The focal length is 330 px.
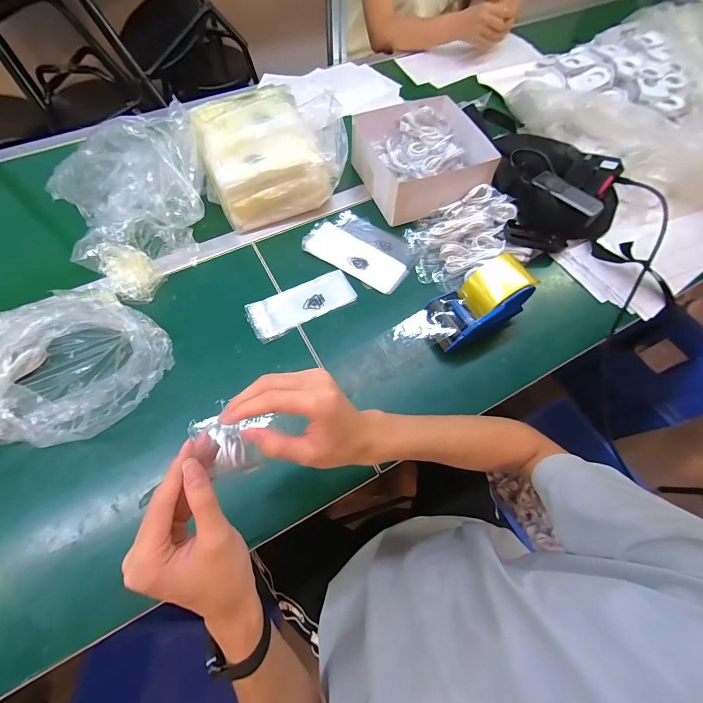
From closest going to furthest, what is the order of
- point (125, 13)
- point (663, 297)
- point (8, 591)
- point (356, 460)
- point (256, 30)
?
1. point (356, 460)
2. point (8, 591)
3. point (663, 297)
4. point (125, 13)
5. point (256, 30)

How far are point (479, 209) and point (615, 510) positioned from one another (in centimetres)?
49.8

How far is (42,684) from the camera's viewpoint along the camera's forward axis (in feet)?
3.141

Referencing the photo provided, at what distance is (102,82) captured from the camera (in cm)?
114.6

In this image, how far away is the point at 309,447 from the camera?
0.272 meters

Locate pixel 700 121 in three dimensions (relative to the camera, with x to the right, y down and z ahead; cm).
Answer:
(70.9, -46.6, 67.0)

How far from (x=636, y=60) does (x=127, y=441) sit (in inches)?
49.12

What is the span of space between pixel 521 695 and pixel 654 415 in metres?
1.233

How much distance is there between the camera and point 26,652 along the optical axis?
1.148 feet

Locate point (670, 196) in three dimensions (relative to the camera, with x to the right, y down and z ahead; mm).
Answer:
(606, -294, 627)

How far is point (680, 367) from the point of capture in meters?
0.975

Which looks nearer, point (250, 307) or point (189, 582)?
point (189, 582)

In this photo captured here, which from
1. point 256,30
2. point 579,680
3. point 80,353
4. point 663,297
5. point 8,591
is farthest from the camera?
point 256,30

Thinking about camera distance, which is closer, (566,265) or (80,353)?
(80,353)

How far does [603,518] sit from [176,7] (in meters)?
1.867

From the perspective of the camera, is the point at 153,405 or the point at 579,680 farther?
the point at 153,405

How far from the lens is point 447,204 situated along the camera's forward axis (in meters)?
0.605

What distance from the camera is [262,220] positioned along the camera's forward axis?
59.4 centimetres

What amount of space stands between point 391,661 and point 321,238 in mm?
564

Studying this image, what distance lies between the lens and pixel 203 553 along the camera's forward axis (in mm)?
236

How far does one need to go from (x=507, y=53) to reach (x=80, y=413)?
1.387 metres

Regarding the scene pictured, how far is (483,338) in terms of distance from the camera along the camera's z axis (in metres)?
0.510

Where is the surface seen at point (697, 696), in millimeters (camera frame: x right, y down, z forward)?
(181, 180, 172)
